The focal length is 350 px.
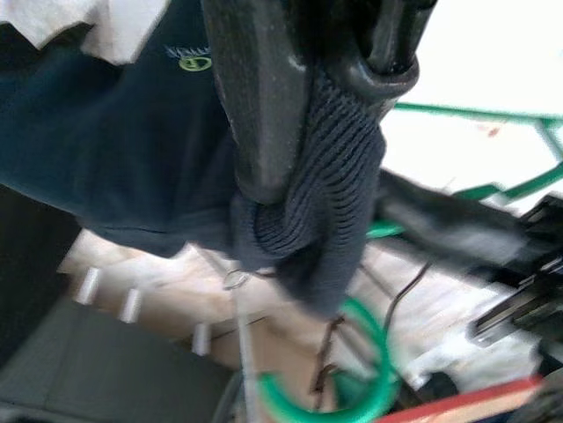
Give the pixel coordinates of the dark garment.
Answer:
(308, 185)

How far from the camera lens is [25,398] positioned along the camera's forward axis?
88.1 centimetres

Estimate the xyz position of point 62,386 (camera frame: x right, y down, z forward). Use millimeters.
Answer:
(-589, 451, 939)

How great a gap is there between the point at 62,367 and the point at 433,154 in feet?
3.946

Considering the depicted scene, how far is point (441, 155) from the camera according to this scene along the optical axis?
40.56 inches

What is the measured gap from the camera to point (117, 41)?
79.6 cm

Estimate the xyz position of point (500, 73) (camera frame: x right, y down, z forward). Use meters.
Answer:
(0.557, -0.369, 0.893)

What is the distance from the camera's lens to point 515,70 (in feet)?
2.920

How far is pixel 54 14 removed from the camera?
0.757 meters

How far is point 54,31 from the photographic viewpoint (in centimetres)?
77.7

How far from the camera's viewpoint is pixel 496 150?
1.032m

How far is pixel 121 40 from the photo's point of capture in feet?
2.613
